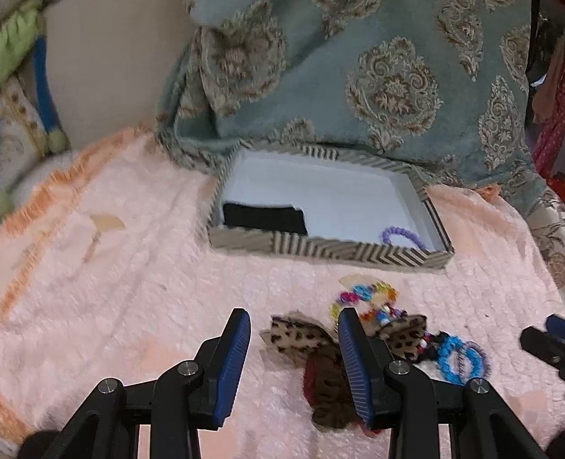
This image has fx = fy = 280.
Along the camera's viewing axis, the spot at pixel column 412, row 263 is 13.4 in out.
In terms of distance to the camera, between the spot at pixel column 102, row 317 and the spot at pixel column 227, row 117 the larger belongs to the spot at pixel column 227, row 117.
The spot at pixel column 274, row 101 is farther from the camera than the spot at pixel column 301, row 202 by 3.2 in.
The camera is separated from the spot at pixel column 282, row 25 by 16.6 in.
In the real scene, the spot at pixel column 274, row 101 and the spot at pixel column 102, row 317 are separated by 18.2 in, point to point.
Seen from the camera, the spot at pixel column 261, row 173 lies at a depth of 18.0 in.
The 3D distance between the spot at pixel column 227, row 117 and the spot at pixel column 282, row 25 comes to 8.3 in.
